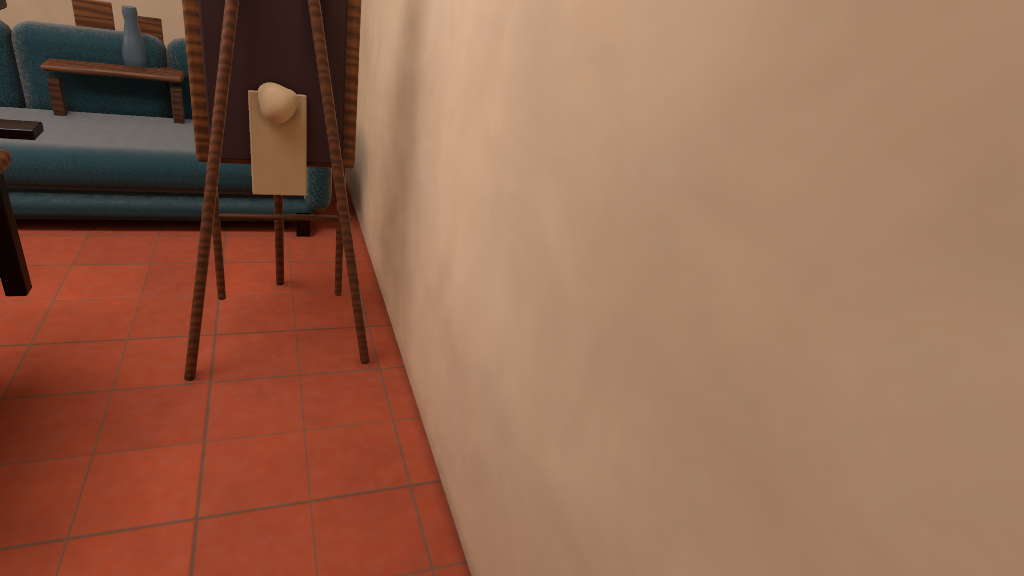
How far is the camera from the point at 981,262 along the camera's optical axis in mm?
443

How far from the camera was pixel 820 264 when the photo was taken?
0.572 meters

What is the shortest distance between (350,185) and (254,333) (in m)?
1.621

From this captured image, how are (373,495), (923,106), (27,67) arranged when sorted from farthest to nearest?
(27,67) → (373,495) → (923,106)

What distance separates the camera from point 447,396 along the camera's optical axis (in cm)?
182.1

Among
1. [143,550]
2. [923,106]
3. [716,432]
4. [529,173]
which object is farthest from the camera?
[143,550]

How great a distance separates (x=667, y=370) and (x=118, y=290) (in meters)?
2.544

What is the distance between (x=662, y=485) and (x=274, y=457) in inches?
57.62

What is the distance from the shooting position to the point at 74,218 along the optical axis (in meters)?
2.830

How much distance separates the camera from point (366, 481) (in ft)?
6.130

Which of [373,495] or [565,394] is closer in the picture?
[565,394]

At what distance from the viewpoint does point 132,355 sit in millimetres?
2187

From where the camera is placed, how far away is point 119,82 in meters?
3.180

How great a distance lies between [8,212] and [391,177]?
1275 mm

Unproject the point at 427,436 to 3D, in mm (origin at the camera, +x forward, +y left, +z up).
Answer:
(2077, 295, -518)

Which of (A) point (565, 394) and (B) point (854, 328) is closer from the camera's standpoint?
(B) point (854, 328)

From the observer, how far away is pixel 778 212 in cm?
61.8

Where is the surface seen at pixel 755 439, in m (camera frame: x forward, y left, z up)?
(0.657, -0.269, -0.167)

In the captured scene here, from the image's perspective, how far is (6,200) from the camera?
1.676 metres

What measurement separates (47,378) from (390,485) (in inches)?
48.91

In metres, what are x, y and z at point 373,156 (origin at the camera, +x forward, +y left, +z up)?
(2.952, 0.687, 0.652)

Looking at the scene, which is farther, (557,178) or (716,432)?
(557,178)

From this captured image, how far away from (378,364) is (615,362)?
162.8cm
